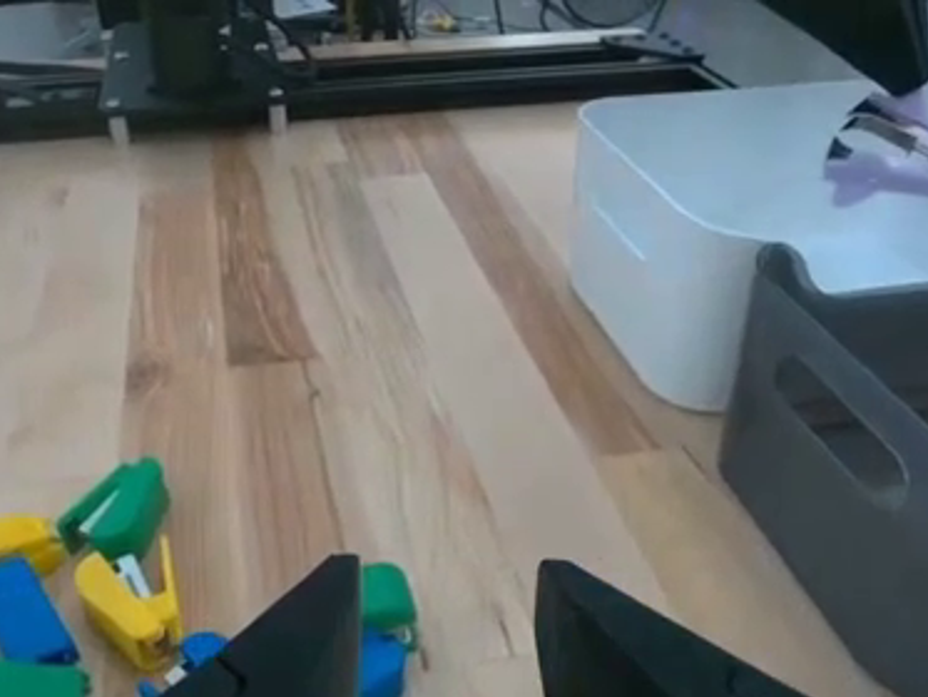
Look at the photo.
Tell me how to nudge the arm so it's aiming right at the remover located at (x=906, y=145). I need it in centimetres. Jog 20.5 centimetres right and 5.7 centimetres up.
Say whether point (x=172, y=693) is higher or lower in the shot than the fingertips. Point (x=172, y=693) is lower in the shot.
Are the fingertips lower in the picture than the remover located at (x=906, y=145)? Yes.
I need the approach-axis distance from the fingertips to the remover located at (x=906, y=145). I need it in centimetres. Looks like 25.3 centimetres.
